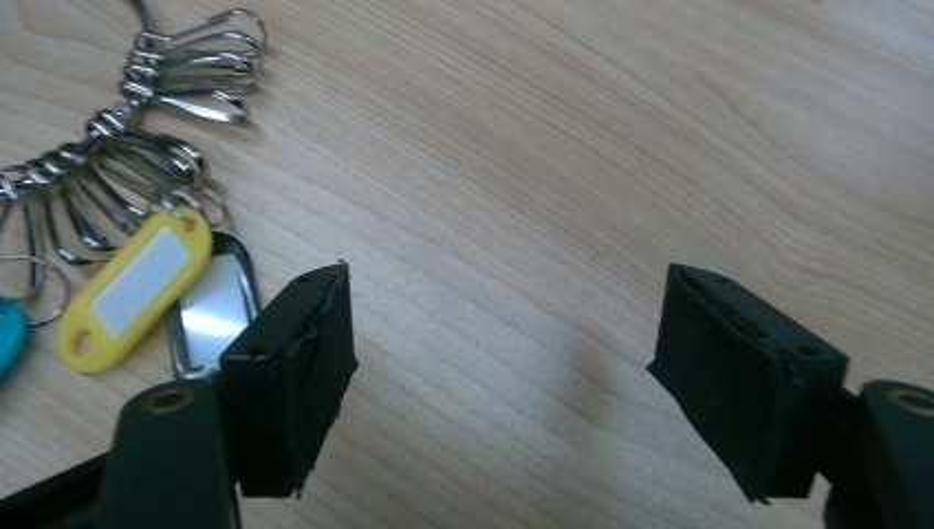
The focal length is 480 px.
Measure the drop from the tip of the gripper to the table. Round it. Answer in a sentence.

The tool tip's height over the table is 2 centimetres.

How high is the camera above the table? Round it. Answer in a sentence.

The camera is 13 centimetres above the table.

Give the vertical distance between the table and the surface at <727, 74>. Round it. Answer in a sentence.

Relative to the table, the height of the surface at <727, 74> is 0 centimetres.

